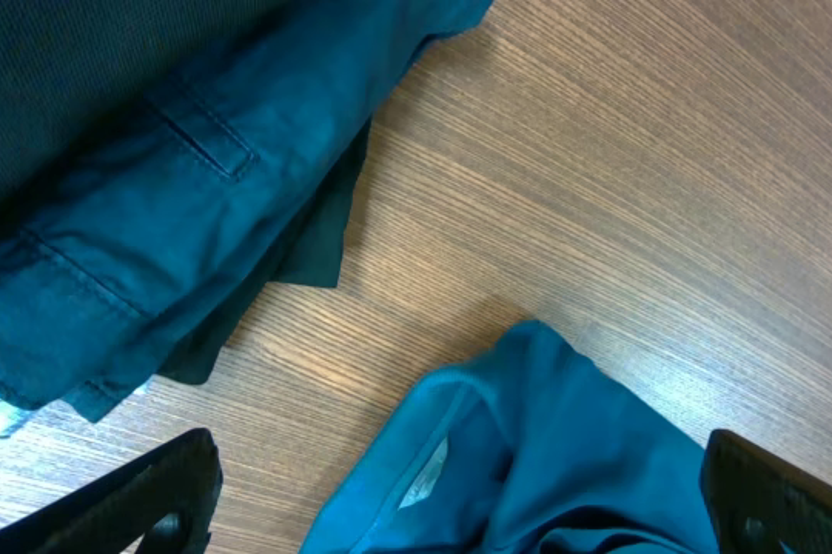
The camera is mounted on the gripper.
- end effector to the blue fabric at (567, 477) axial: 4.2 in
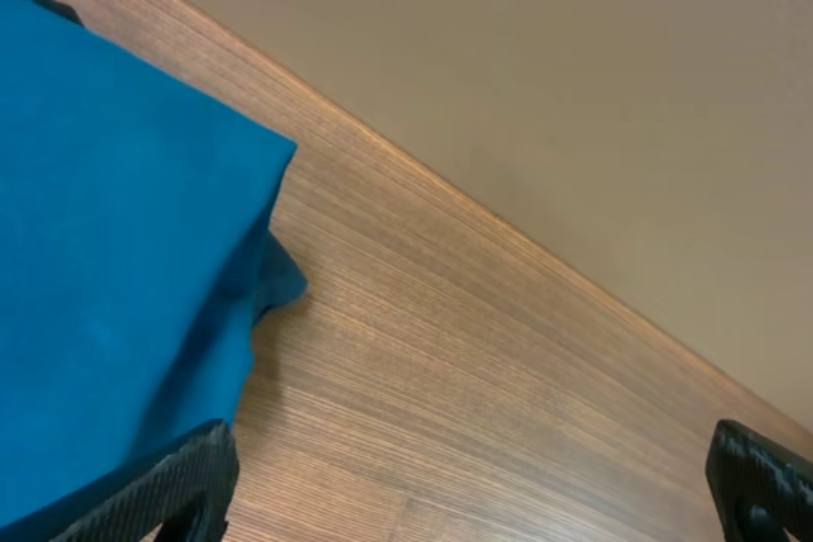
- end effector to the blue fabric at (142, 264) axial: 4.8 in
